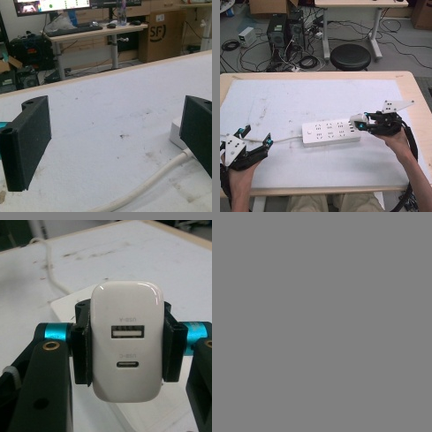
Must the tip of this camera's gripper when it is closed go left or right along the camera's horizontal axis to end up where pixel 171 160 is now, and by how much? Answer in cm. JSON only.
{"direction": "right", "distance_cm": 6.8}

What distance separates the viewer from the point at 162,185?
204mm

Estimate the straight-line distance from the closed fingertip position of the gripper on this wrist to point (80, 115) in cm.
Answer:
23.1

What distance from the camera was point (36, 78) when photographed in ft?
5.41

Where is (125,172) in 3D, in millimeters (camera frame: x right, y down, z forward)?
(23, 77, 222)

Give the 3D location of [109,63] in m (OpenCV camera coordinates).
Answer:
(0.037, -0.539, 2.420)

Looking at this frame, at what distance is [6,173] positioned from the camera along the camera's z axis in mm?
69

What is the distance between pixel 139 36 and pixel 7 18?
1869 mm

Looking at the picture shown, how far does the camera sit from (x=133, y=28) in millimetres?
1528

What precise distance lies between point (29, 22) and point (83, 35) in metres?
1.77

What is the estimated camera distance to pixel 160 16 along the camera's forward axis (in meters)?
2.45

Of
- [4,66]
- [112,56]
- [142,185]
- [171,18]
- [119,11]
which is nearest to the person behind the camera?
[142,185]

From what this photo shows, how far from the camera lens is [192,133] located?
0.10 meters

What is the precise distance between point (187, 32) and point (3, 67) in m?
2.44

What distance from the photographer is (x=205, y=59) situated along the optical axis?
56.6 centimetres

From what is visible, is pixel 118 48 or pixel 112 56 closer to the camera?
pixel 112 56

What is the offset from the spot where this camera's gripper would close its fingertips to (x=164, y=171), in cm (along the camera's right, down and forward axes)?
(5.7, 6.3, 9.3)

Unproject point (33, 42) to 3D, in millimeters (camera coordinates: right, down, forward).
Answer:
(-977, -846, 2527)

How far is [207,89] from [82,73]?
2186 mm

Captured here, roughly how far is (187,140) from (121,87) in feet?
1.08

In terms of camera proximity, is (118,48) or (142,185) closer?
(142,185)

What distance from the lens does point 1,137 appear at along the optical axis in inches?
2.59

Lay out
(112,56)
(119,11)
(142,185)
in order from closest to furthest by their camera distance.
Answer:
(142,185)
(119,11)
(112,56)

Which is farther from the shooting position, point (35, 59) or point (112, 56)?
point (35, 59)

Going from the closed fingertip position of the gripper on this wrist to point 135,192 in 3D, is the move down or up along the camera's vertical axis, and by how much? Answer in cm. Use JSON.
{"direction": "down", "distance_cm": 7.9}

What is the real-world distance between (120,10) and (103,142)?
5.147ft

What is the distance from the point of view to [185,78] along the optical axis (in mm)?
450
